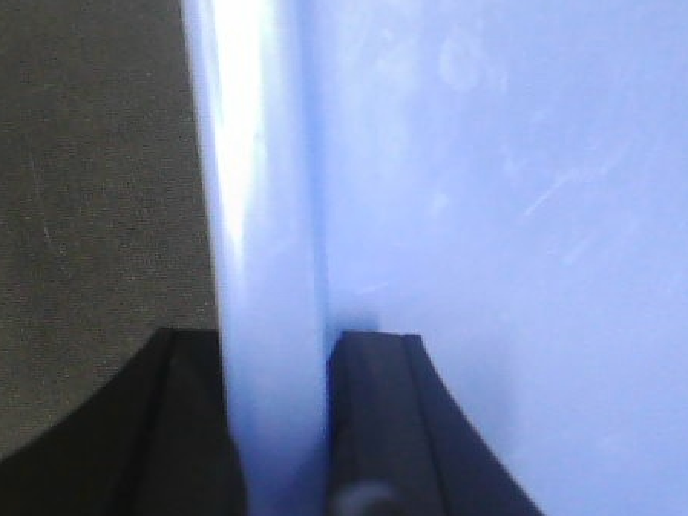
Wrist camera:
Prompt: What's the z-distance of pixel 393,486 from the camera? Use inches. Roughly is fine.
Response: Roughly 3 in

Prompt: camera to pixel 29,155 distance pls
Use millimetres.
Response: Roughly 364 mm

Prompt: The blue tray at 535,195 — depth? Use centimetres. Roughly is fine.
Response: Roughly 14 cm

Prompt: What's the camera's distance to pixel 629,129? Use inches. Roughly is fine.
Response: Roughly 6 in

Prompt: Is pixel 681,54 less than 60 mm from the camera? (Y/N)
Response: N

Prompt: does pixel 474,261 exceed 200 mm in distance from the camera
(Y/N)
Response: N

